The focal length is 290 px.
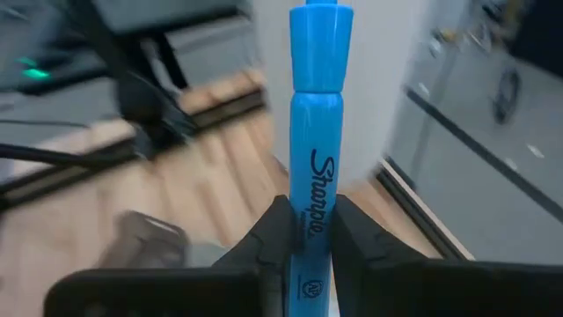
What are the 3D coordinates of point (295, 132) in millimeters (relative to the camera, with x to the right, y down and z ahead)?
(5, -9, 94)

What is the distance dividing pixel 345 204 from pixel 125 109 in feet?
1.892

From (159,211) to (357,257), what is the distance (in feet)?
1.834

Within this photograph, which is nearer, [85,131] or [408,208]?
[408,208]

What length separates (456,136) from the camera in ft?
5.737

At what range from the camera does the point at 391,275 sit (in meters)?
0.054

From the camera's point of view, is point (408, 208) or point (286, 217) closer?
point (286, 217)

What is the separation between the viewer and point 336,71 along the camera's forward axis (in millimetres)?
87

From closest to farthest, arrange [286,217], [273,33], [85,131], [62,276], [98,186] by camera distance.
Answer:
1. [286,217]
2. [273,33]
3. [62,276]
4. [98,186]
5. [85,131]

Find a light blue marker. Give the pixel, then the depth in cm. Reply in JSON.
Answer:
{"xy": [318, 150], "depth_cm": 9.2}

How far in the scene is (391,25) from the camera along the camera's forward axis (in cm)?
21.9

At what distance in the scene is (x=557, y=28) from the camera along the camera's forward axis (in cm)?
179.9

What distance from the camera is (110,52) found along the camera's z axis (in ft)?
1.675

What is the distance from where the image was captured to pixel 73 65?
0.830m

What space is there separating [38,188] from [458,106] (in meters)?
2.183

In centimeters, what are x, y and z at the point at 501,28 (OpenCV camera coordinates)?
(175.5, -103.7, 222.4)

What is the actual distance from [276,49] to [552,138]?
7.020 feet

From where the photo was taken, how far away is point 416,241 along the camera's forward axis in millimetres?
475
